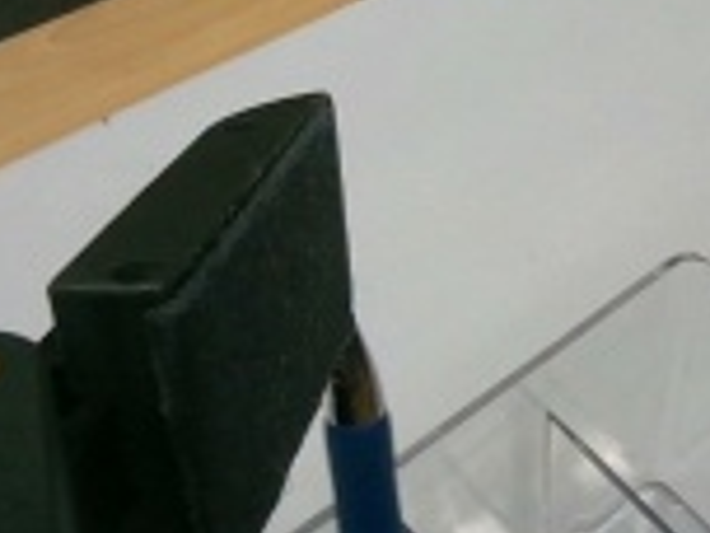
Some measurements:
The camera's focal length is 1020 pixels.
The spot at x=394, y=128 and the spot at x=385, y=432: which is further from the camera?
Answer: The spot at x=394, y=128
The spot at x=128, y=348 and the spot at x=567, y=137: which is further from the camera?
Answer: The spot at x=567, y=137
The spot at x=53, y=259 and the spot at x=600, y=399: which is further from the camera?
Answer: The spot at x=53, y=259
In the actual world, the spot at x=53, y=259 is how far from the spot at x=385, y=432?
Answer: 22.8cm
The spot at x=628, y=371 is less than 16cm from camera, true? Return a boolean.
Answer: False
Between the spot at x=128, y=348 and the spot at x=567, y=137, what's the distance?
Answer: 32.1cm
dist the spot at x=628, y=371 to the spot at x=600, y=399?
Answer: 0.9cm
